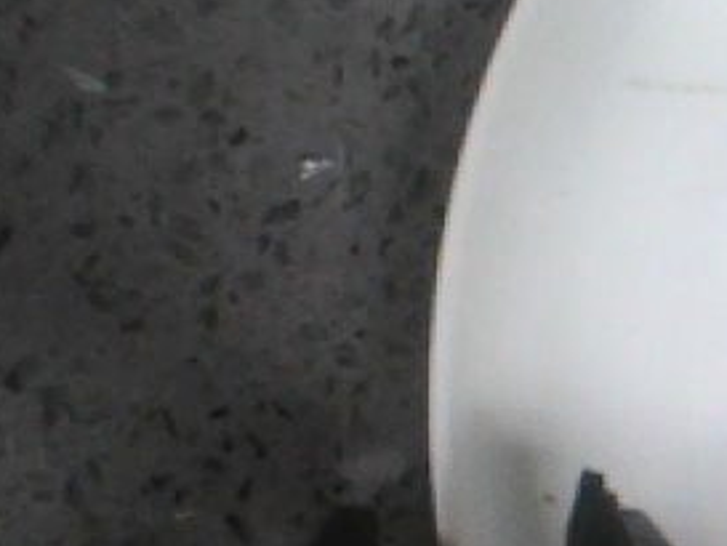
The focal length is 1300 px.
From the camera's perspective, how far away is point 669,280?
14.7cm

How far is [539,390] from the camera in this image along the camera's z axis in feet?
0.462

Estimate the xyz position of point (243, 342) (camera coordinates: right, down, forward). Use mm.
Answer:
(-12, 7, 139)

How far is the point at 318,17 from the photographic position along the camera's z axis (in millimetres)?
146

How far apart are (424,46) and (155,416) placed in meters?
0.050

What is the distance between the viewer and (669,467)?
14.4 centimetres

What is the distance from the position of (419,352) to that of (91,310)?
3.4 centimetres

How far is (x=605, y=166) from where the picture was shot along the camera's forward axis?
148 millimetres

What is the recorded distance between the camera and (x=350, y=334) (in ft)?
0.463

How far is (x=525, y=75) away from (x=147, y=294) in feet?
0.153

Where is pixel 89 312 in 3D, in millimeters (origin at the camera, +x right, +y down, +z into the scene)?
(-28, 4, 137)

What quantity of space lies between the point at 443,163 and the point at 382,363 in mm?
24

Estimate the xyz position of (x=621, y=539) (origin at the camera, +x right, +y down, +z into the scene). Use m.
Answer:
(0.023, 0.023, 0.113)

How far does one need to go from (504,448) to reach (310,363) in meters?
0.023

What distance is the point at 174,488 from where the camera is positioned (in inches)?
5.32

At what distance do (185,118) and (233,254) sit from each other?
1.5cm

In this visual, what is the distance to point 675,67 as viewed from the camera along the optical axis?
0.152 meters

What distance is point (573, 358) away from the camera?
0.472 ft
